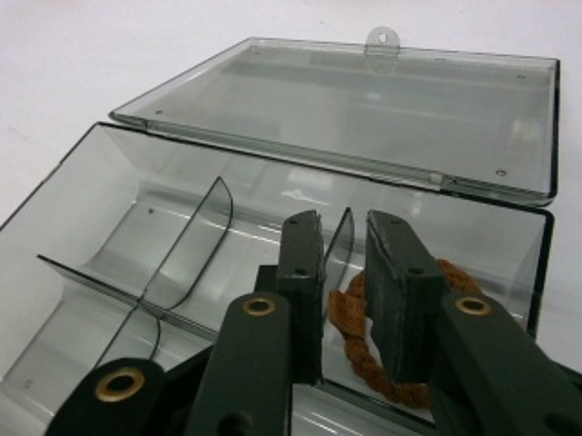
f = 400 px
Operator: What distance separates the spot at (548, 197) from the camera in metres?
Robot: 0.110
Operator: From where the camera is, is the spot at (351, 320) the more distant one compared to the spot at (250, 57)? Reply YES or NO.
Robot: NO
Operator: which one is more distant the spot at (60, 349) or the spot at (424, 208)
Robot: spot at (60, 349)
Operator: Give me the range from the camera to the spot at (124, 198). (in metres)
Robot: 0.202
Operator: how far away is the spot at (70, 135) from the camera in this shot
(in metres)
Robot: 0.261
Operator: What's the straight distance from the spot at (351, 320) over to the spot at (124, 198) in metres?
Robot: 0.134
